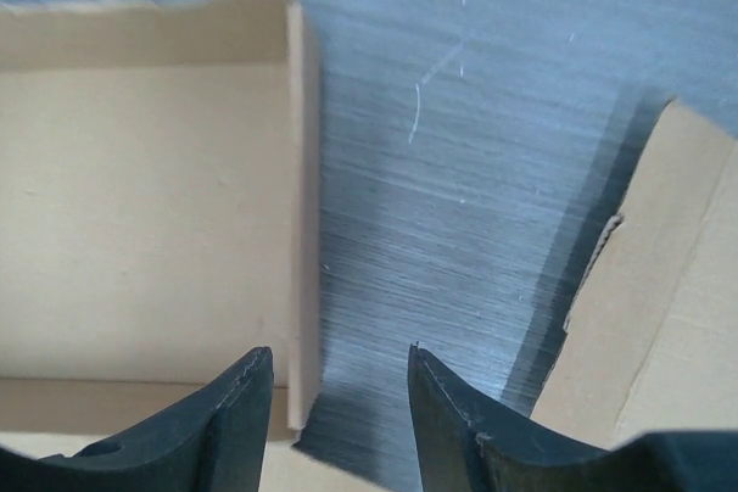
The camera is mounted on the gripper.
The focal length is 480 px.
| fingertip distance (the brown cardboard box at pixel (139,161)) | 18.4 centimetres |
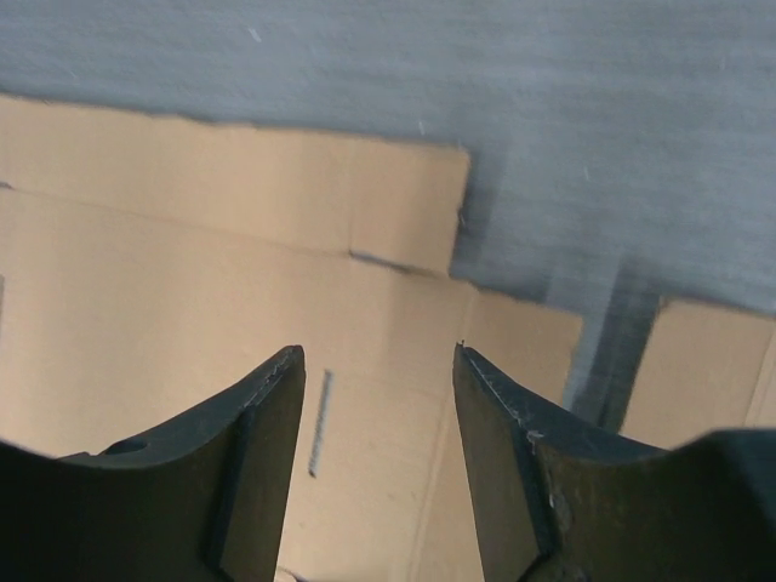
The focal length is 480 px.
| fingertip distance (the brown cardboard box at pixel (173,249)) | 17.9 centimetres |
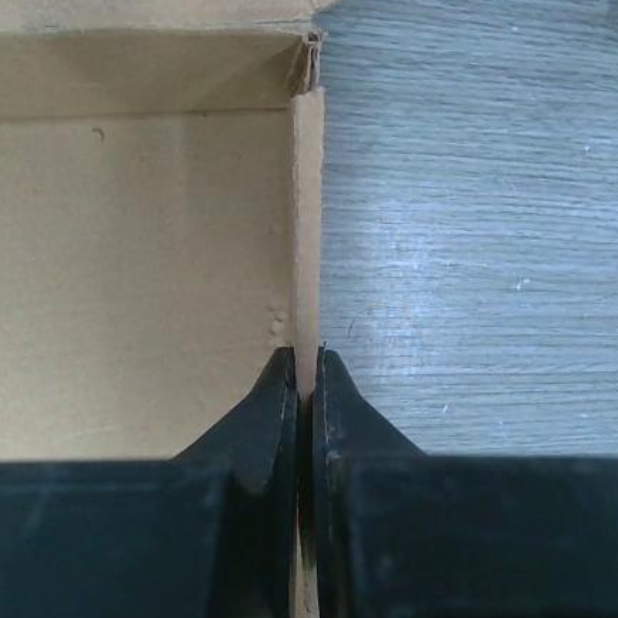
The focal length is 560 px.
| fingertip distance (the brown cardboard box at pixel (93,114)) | 8.5 centimetres |
